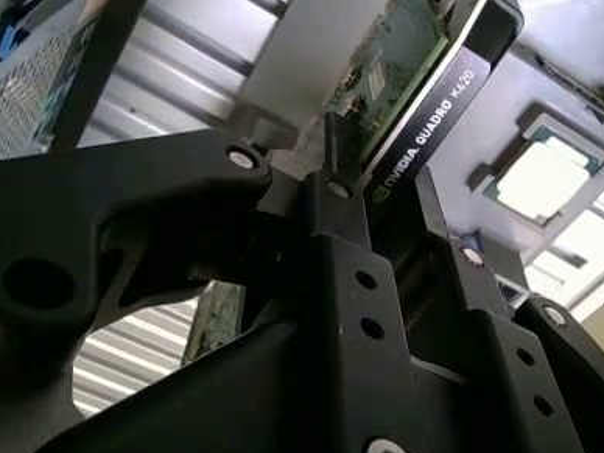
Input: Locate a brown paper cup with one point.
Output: I'd need a view that shows the brown paper cup, and this one doesn't.
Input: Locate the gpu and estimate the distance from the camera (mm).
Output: (421,92), 125 mm
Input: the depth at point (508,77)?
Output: I'd say 320 mm.
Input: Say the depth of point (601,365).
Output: It's 102 mm away.
